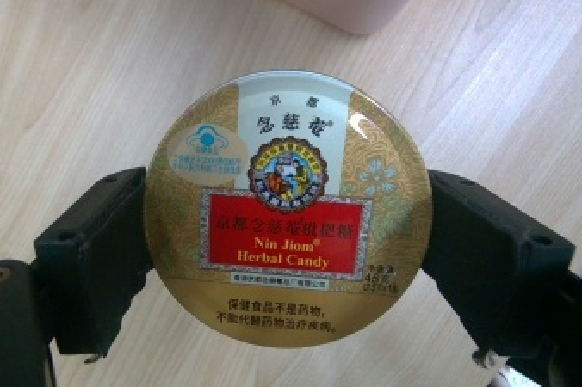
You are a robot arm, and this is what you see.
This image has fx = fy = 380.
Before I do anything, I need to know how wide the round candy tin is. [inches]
2.6 inches
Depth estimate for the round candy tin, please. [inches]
3.4 inches
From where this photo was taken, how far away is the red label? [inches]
3.4 inches
